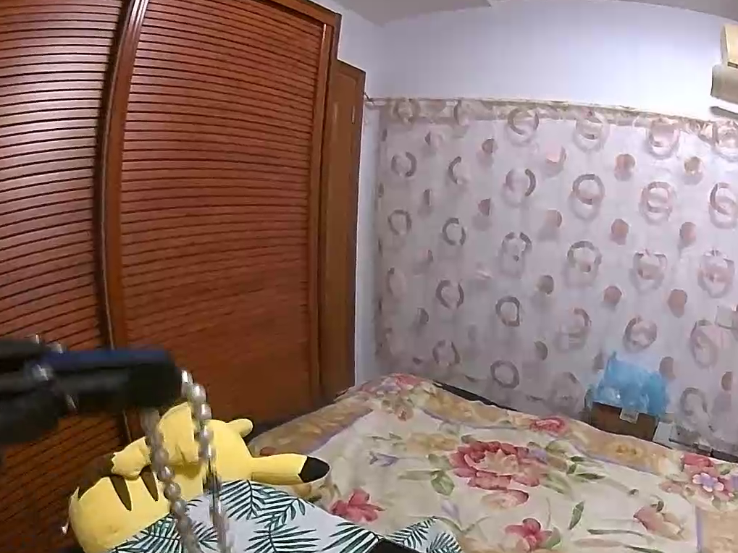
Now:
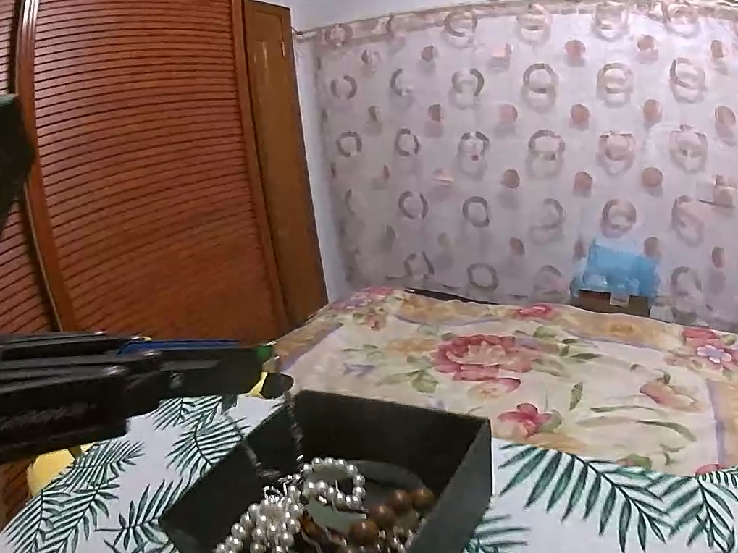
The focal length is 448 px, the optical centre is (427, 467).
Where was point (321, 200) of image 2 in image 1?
[364, 271]
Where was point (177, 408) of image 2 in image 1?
[248, 501]
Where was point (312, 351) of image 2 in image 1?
[342, 434]
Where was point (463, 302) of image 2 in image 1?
[485, 404]
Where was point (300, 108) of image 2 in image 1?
[359, 176]
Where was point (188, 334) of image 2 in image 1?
[229, 393]
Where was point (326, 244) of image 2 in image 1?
[361, 315]
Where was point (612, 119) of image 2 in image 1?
[649, 237]
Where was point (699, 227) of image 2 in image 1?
[714, 351]
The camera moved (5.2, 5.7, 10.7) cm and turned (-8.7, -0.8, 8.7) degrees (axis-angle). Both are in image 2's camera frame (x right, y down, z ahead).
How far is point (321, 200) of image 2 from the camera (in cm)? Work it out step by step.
In image 1: (364, 271)
Lens distortion: too large to triangulate
Estimated depth ≈ 200.0 cm
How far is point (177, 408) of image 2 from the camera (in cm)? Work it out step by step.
In image 1: (248, 501)
Lens distortion: too large to triangulate
Estimated depth ≈ 41.2 cm
